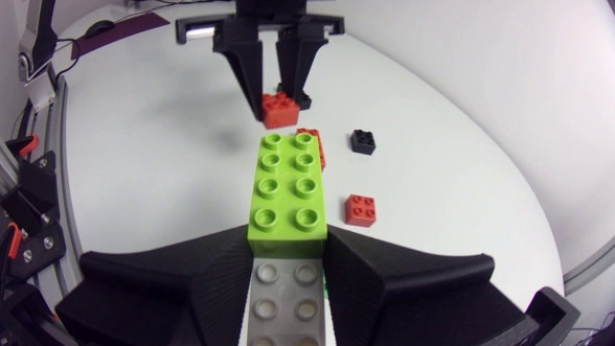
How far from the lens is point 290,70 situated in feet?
0.679

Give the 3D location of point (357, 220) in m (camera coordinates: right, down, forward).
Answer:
(0.057, 0.053, 0.263)

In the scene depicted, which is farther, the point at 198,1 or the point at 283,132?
the point at 198,1

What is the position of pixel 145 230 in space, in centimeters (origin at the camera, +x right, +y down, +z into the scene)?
(-17.0, 6.3, 20.5)

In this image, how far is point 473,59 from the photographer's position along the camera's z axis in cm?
50.2

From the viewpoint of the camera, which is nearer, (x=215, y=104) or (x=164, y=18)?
(x=215, y=104)

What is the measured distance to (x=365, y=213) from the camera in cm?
26.5

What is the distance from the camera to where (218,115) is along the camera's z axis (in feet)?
1.097

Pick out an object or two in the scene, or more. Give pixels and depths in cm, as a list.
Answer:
- long lime brick (288, 189): 11.0 cm
- grey brick (287, 309): 8.6 cm

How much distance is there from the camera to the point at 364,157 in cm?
35.1

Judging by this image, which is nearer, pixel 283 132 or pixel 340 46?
pixel 283 132

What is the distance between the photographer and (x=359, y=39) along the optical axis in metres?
0.740

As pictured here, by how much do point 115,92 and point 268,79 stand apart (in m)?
0.302

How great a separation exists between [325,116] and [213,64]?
260 mm

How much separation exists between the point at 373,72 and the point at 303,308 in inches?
23.63

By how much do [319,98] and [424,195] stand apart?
9.76 inches

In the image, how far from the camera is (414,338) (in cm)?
3.1

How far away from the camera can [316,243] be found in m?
0.095
